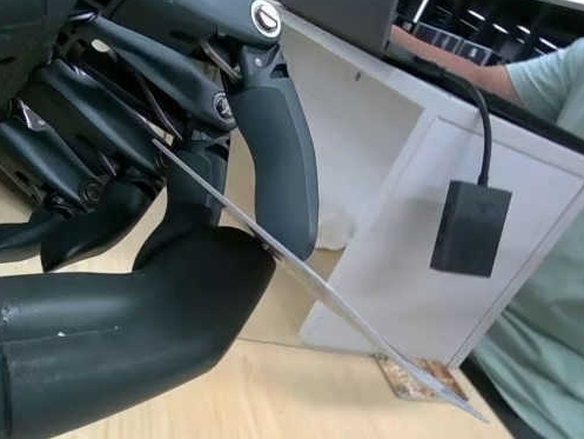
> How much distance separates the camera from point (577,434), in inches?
26.2 inches or so.
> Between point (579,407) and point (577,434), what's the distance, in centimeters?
That's roughly 3.4 centimeters.
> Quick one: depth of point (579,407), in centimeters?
Maybe 66.8 centimeters.
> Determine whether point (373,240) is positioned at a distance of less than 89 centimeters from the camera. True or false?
true
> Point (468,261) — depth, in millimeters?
It's 413 millimeters away.
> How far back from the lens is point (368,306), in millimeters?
That's 490 millimeters.
